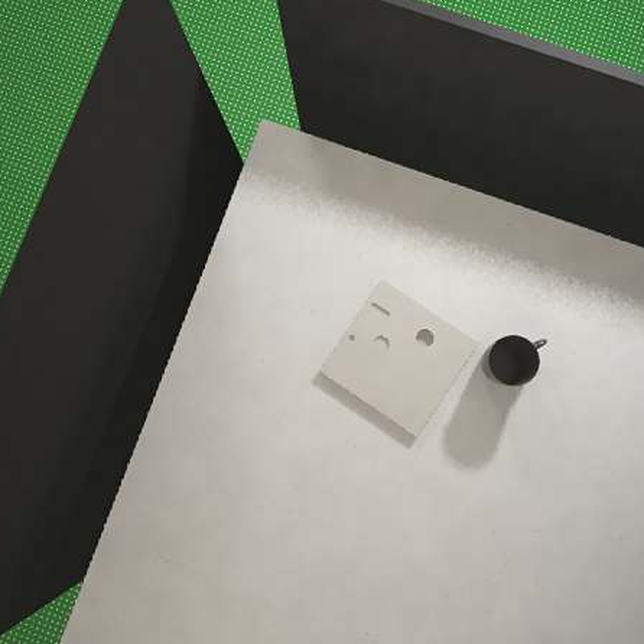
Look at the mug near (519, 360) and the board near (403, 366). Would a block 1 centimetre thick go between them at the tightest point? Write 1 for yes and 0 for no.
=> 1
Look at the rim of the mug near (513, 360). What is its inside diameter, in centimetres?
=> 9
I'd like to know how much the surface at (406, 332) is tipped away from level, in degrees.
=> 0
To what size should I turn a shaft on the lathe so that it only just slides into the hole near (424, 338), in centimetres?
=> 3
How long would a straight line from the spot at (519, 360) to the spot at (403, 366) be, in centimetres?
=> 21
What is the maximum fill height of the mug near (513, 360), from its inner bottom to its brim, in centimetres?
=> 8
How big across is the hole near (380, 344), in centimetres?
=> 3
